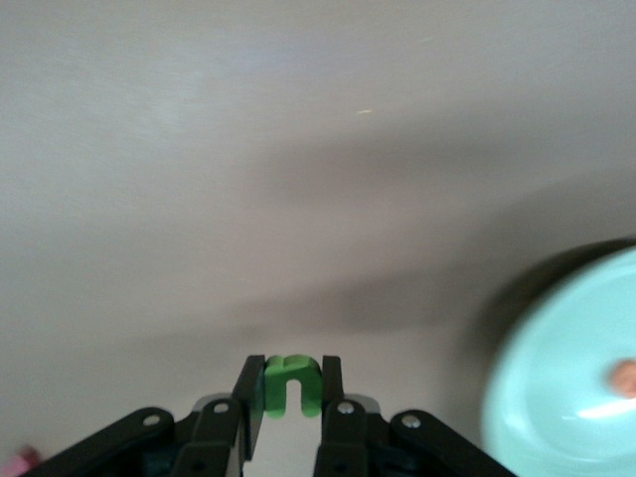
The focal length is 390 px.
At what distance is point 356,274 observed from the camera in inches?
8.76

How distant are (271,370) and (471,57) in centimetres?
17.5

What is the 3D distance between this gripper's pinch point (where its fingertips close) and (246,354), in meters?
0.08

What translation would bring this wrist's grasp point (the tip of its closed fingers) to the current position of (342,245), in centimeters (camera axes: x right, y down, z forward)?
(2.3, -5.6, 5.4)

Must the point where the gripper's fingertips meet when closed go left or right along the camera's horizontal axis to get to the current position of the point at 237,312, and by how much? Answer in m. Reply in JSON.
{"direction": "left", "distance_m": 0.039}

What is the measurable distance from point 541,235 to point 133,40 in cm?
23.8

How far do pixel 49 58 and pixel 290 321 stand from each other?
0.18 m

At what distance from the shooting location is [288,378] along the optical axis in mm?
143

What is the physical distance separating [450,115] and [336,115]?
59 mm

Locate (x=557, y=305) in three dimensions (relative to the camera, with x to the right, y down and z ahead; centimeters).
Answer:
(13.4, 3.7, 21.5)

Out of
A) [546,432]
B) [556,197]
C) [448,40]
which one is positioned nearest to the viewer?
[448,40]

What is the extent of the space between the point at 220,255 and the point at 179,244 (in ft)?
0.08

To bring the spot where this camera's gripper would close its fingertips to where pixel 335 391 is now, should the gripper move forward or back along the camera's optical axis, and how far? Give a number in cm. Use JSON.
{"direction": "back", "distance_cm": 3.4}

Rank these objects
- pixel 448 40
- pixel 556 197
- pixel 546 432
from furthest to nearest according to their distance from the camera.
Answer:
1. pixel 546 432
2. pixel 556 197
3. pixel 448 40

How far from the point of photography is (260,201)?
8.23 inches

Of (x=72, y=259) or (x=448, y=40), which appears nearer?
(x=448, y=40)

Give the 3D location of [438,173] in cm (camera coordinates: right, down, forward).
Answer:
(6.4, -3.6, 20.7)

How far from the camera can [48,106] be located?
193 millimetres

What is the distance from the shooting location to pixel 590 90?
0.20m

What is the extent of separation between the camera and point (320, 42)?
0.613 feet

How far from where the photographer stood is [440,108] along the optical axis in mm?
197

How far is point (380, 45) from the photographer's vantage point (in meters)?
0.19

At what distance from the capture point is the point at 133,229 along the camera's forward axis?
0.695ft

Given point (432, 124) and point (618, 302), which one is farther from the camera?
point (618, 302)

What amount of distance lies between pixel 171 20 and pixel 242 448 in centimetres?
18.8

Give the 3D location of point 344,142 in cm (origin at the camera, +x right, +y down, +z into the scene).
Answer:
(1.2, -5.1, 20.1)
